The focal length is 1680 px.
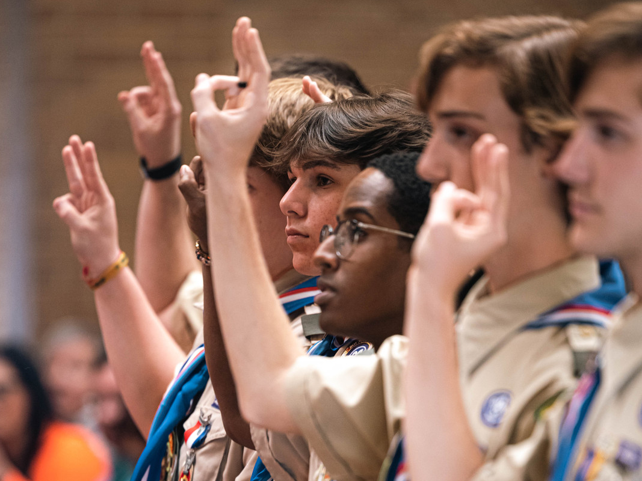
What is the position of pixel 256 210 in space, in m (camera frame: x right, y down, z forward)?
(-0.15, -0.07, 3.78)

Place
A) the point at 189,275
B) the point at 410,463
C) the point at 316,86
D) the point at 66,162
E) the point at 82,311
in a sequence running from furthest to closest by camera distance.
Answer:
1. the point at 82,311
2. the point at 189,275
3. the point at 66,162
4. the point at 316,86
5. the point at 410,463

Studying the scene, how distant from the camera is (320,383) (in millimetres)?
2443

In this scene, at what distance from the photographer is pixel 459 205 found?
6.63 ft

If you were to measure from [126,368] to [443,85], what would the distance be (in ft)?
7.72

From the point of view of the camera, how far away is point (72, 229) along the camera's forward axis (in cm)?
436

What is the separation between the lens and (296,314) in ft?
12.2

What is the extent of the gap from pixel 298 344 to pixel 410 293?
479mm

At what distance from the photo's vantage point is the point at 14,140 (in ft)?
36.9

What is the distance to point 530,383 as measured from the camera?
2065mm

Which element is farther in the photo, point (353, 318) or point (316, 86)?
point (316, 86)

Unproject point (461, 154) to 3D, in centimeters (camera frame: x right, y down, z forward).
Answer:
(19, -11, 225)

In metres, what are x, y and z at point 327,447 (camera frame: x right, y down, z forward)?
(0.01, 0.30, 2.47)

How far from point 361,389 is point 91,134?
27.3 ft

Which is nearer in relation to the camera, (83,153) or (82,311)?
(83,153)

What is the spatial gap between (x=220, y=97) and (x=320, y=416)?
21.5ft

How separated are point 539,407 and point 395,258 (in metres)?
0.75

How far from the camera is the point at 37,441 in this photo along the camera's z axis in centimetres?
768

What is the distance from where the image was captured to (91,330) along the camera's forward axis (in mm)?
9880

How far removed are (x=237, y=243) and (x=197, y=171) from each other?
89 cm

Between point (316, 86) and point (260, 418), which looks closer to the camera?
point (260, 418)

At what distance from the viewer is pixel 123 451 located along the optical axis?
8391 mm

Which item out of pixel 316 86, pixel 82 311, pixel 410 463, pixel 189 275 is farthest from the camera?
pixel 82 311
